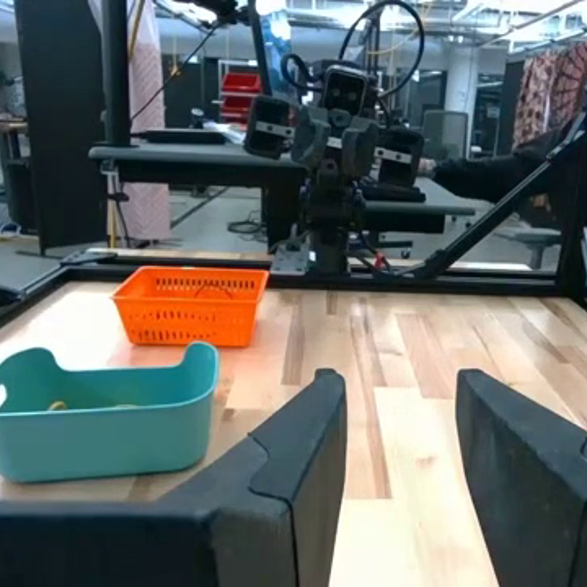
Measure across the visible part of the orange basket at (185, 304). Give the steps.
Physical span: about 14.0 cm
Edge pixels: (116, 304), (256, 308)
Span in pixels = sqrt((256 - 116)^2 + (308 - 304)^2) = 140 px
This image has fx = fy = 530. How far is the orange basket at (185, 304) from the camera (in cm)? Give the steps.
Depth = focal length * physical span / span in pixels = 530 * 14.0 / 140 = 53.0 cm
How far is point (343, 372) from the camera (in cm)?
52.6
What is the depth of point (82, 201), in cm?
357.8
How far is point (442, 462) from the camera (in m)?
0.40
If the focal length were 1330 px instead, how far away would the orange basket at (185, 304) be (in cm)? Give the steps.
Depth = focal length * physical span / span in pixels = 1330 * 14.0 / 140 = 133.0 cm
